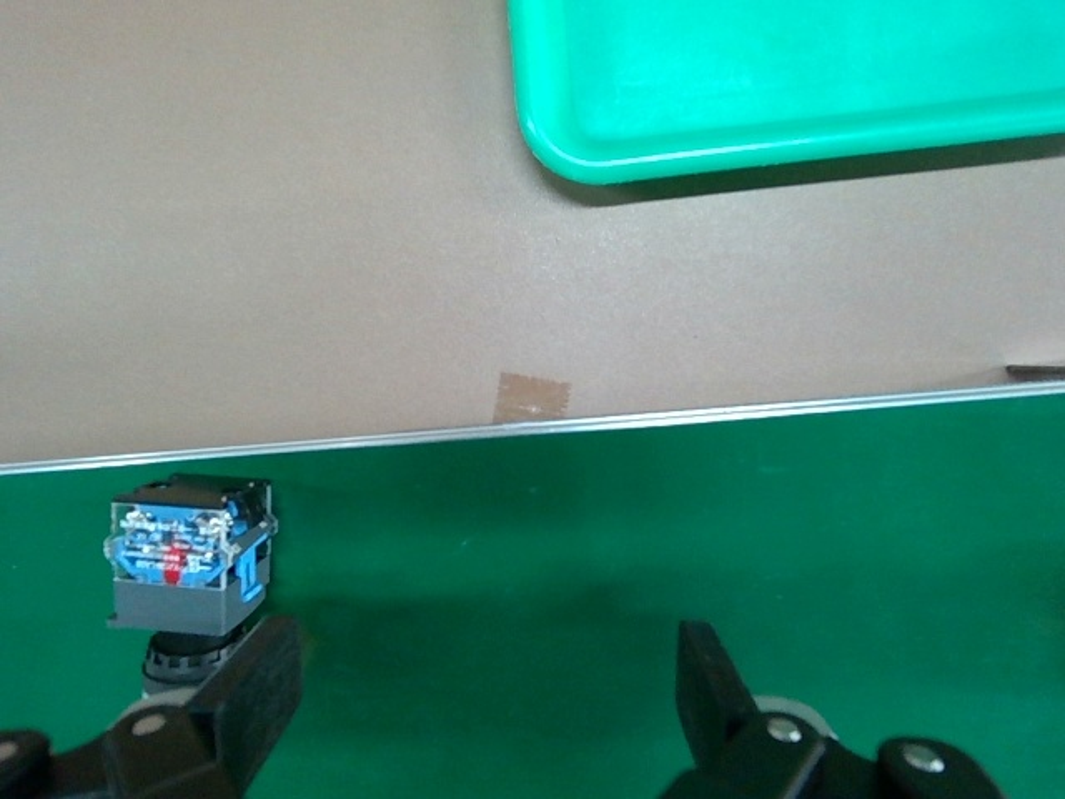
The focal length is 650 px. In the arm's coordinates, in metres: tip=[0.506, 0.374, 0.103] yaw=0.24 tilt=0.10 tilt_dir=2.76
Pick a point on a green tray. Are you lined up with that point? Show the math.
Green tray: pixel (638, 90)
Spot straight below the gripper: (510, 586)
Error right in the picture ≈ 0.045 m
Error up in the picture ≈ 0.176 m
Picture right, in the arm's axes = (cos(yaw), sin(yaw)) = (cos(0.24), sin(0.24)) = (0.971, 0.238)
Picture up, in the arm's axes = (-sin(yaw), cos(yaw)) = (-0.238, 0.971)
Move = error right × picture right + error up × picture up = 0.045 × (0.971, 0.238) + 0.176 × (-0.238, 0.971) = (0.002, 0.182) m
Goal = tip + move = (0.506, 0.374) + (0.002, 0.182) = (0.508, 0.556) m
Length of the move = √(0.002² + 0.182²) = 0.182 m
Lined up (within 0.02 m)? 0.182 ≥ 0.02, so no
